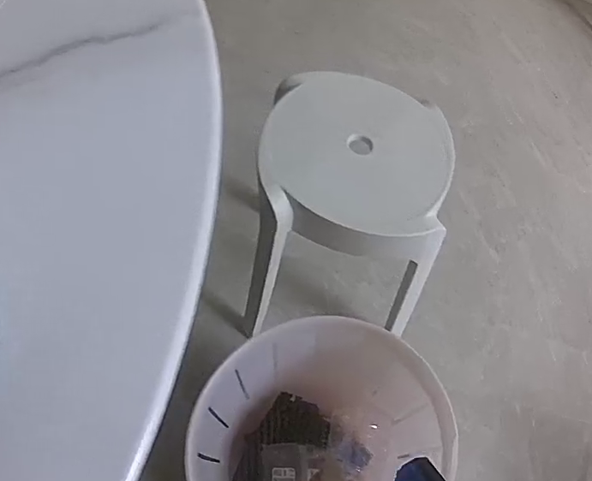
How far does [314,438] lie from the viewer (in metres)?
0.593

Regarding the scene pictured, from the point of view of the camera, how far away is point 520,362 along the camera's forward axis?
104.7 cm

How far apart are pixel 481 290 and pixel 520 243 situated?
0.179 m

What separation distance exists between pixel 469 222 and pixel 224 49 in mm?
796

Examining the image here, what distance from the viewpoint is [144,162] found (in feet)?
0.988

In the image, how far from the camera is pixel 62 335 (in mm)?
247

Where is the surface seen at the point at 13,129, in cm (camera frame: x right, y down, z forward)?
(-18.2, -8.0, 31.1)

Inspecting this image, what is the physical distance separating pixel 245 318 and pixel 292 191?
0.394 m

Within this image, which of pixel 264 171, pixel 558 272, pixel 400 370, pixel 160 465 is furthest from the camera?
pixel 558 272

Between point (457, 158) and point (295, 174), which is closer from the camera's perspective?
point (295, 174)

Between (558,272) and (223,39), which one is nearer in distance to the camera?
(558,272)

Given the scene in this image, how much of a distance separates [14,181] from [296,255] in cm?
84.7

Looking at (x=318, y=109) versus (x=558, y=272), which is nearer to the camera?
(x=318, y=109)

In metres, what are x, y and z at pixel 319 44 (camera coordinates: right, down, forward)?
(0.090, -0.562, 1.451)

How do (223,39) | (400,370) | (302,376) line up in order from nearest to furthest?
1. (400,370)
2. (302,376)
3. (223,39)

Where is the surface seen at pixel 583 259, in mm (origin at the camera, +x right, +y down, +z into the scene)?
(727, 20, 1184)

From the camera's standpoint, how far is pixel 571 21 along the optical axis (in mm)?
1674

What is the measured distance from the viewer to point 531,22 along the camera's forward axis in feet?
5.334

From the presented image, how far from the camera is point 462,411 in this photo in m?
0.988

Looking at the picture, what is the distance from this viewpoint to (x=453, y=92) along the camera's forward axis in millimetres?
1403

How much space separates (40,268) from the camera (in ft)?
0.867

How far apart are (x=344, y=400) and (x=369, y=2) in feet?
4.443

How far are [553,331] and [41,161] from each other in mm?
1111
